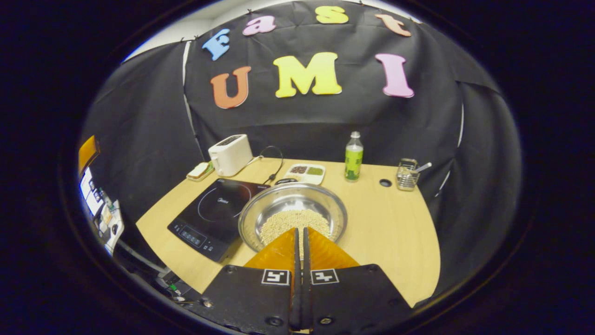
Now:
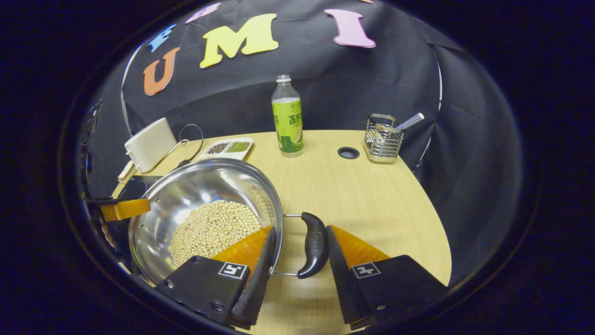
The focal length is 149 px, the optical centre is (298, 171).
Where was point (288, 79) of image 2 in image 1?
[358, 136]
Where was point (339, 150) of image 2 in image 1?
[380, 181]
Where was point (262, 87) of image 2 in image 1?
[328, 126]
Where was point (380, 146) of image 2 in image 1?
[405, 179]
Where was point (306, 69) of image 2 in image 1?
[362, 116]
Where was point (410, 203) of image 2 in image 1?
[416, 215]
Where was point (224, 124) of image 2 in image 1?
[294, 149]
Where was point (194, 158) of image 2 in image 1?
[278, 174]
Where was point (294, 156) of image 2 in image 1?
[352, 182]
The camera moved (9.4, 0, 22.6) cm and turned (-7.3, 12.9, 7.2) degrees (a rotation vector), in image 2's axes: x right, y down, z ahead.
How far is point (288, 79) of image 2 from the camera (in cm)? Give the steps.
Same point in image 1: (358, 136)
Lens distortion: too large to triangulate
Estimated depth ≈ 25.4 cm
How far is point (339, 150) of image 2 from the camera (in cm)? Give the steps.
Same point in image 1: (380, 181)
Lens distortion: too large to triangulate
Estimated depth ≈ 36.7 cm
